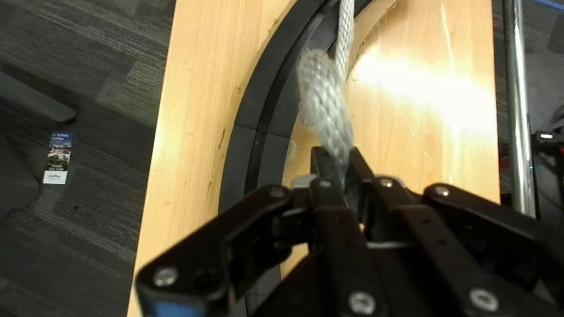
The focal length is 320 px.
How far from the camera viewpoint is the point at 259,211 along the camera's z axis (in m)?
0.108

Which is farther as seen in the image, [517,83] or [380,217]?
[517,83]

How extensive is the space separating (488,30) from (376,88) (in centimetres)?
19.0

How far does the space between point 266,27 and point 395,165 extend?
0.265 m

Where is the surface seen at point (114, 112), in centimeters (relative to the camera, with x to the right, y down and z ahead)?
(-68.5, -19.2, 131.6)

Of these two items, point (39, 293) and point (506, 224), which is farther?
point (39, 293)

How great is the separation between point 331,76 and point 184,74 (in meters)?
0.346

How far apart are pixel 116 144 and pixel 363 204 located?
1.355 metres

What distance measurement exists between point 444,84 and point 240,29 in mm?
297

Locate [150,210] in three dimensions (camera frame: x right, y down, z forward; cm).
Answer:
(-16.9, 6.4, 41.1)

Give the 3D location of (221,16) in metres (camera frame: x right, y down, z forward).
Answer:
(-0.090, -0.207, 0.468)

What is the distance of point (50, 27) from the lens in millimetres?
1376

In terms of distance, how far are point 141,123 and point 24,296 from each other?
0.777m

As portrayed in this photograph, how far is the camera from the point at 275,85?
373mm

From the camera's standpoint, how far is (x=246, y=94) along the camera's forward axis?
0.363m

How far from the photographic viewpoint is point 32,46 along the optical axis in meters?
1.357

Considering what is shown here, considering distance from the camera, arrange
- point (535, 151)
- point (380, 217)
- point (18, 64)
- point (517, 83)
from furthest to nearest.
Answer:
point (18, 64) → point (535, 151) → point (517, 83) → point (380, 217)

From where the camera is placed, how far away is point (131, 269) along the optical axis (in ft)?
4.017

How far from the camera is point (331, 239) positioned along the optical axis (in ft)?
0.289

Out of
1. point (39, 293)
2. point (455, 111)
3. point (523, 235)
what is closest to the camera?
point (523, 235)

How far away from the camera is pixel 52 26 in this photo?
1.377 meters

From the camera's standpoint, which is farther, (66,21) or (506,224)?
(66,21)

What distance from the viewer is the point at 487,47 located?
1.508 ft
